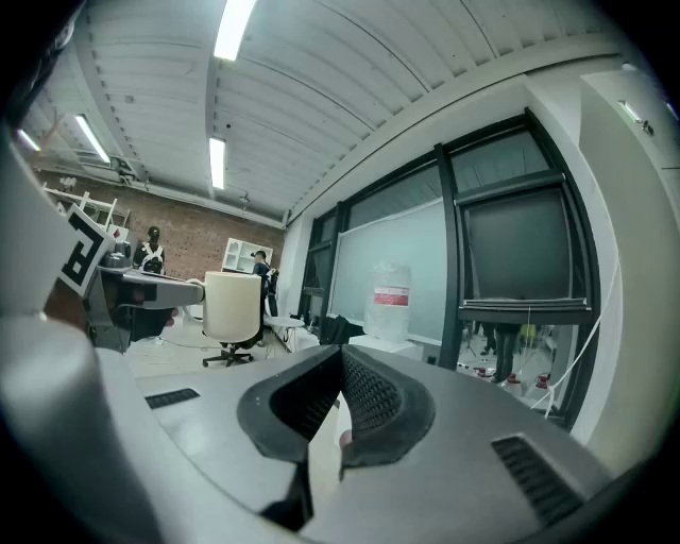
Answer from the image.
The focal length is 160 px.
Tell me if the surface at column 432, row 160 is nearer to the camera than 3 metres. (Y/N)
Y
From where this photo was taken, how far away is the surface at column 324, row 303?
2.30 metres from the camera.
Along the viewing direction, how far away is the surface at column 317, row 253?
Maybe 2.99 metres.
how far away is the surface at column 310, row 333 from the camera in this shot
Maybe 2.42 metres.
how far apart the surface at column 419, row 223 and the surface at column 465, row 355
approx 1.20 metres
How far back from the lens is the surface at column 298, row 196?
About 3.02 metres from the camera.
the surface at column 419, row 223 or the surface at column 465, row 355 nearer to camera
The surface at column 465, row 355 is in front.
I'd like to know the distance between the surface at column 317, row 253 and the surface at column 432, row 160.
Somewhere around 2.32 metres.
